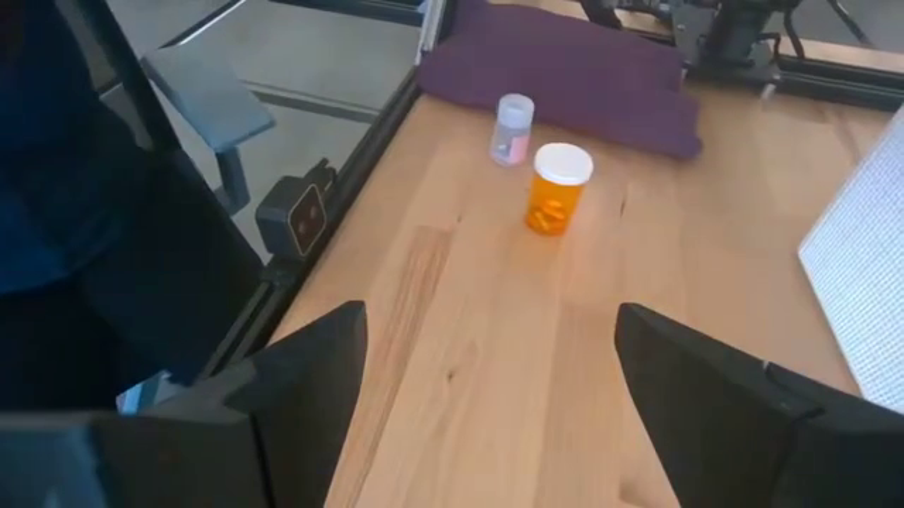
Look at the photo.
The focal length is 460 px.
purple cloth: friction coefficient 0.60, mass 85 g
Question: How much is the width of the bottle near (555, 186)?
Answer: 3.9cm

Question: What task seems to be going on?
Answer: Possibly picking up a small container

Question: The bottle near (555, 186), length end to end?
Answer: 7.7cm

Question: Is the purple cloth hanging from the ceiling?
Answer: No, the purple cloth is lying on the table.

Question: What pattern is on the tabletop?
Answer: Wood grain

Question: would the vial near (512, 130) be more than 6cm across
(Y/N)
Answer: N

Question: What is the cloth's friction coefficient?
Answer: 0.60

